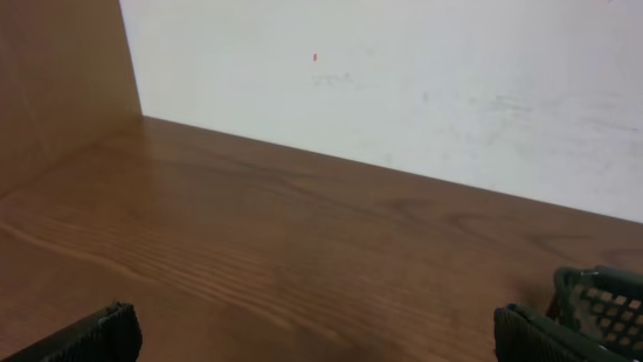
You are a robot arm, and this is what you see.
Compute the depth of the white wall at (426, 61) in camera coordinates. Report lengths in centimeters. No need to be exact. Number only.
55
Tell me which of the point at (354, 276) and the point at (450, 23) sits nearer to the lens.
point at (354, 276)
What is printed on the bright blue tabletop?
The tabletop isn't blue; it's brown with a wood grain
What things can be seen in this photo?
A brown wood-grain surface, a white wall or panel, a dark basket and two black gripper tips
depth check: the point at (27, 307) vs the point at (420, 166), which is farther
point at (420, 166)
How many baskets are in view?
One
